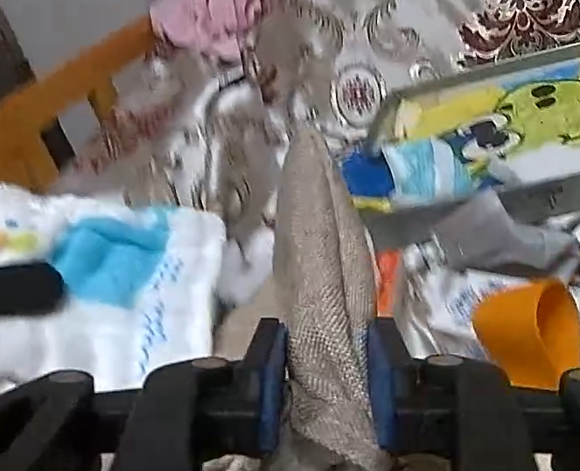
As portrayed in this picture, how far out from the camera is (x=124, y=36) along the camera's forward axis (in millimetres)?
1004

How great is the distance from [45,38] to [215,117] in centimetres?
118.7

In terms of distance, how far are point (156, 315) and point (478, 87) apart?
1.700ft

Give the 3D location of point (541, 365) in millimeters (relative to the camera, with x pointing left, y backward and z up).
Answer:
(-116, -284, -63)

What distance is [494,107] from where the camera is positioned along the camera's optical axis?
24.81 inches

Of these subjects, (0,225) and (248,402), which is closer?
(248,402)

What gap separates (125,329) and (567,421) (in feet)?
0.62

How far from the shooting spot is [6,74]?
1705mm

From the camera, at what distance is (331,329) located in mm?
137

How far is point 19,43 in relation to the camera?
1.63 metres

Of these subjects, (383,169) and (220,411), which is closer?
(220,411)

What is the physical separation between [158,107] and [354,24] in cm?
26.1

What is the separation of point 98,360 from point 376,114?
0.50 metres

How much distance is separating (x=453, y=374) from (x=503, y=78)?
0.62 m

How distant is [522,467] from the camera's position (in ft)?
0.22

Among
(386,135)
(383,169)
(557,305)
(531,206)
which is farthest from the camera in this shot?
(386,135)

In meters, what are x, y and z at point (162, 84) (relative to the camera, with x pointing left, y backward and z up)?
(0.175, -0.853, 0.203)

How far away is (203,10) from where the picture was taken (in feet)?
3.30

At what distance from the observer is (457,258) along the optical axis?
425mm

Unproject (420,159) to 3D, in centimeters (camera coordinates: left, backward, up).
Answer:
(-10.1, -49.5, 5.9)

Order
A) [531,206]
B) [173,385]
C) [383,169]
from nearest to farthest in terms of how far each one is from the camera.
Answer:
[173,385]
[531,206]
[383,169]

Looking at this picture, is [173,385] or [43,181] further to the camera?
[43,181]

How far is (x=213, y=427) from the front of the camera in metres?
0.10
